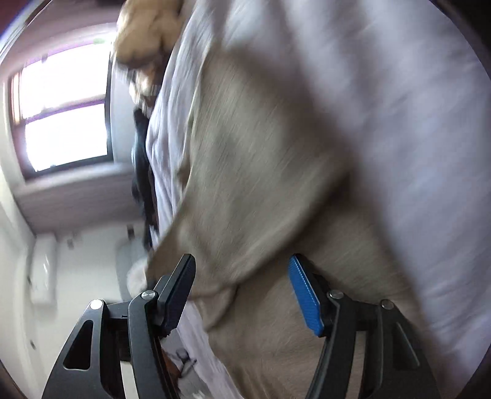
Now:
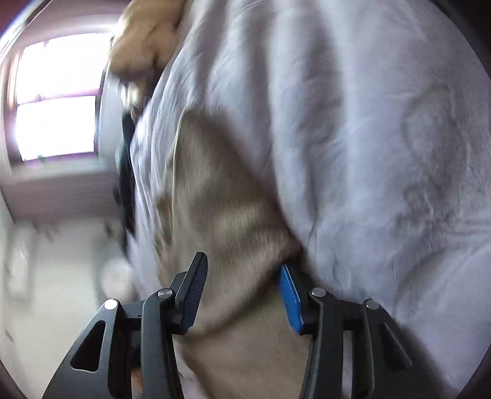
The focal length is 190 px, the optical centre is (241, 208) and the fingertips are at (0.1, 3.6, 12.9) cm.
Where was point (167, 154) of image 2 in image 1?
[186, 119]
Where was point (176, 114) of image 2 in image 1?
[193, 72]
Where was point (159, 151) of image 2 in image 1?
[177, 121]
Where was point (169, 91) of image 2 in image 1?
[183, 55]
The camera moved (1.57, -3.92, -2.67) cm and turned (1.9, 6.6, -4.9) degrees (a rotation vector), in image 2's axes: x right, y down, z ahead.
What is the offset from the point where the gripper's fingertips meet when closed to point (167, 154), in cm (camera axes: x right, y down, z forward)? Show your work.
Same point in image 1: (186, 119)
Lens distortion: too large to triangulate
Depth by eye ≈ 23.2 cm
Right of the camera ≈ -9.9 cm
Down from the camera ≈ -7.2 cm
Offset = (right, down, depth) - fingertips = (-9.9, -7.2, 23.2) - (0.1, 3.6, 12.9) = (-10.0, -10.8, 10.3) cm
Between the fingers? no
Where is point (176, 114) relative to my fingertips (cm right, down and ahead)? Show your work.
Same point in image 1: (193, 72)
Lens distortion: too large to triangulate
Depth by eye ≈ 18.7 cm
Right of the camera ≈ -7.4 cm
Down from the camera ≈ -10.7 cm
Offset = (right, down, depth) - fingertips = (-7.4, -10.7, 18.7) - (0.1, 3.6, 12.9) = (-7.5, -14.3, 5.8) cm
Between the fingers? no
